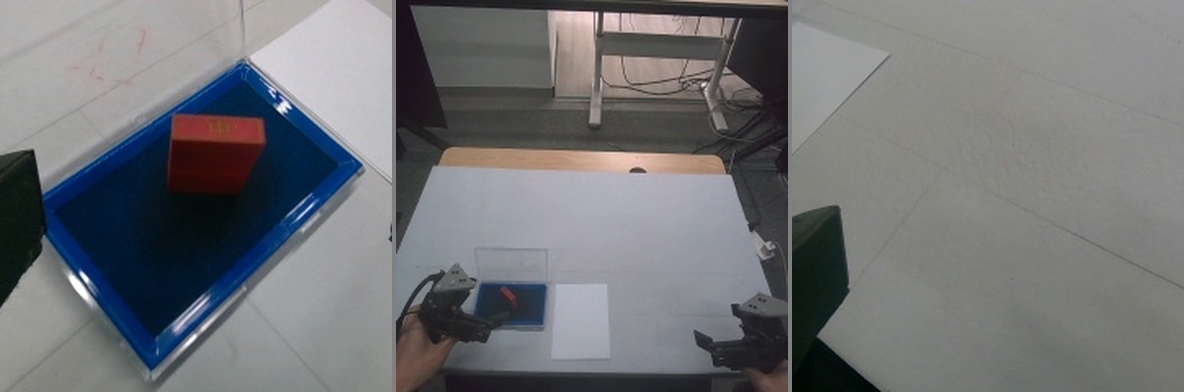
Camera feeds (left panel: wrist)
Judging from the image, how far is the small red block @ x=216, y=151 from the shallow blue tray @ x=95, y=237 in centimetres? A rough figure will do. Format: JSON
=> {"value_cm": 6}
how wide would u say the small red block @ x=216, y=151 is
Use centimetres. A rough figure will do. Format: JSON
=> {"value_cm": 3}
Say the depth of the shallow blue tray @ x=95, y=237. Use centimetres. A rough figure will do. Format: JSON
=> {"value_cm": 15}
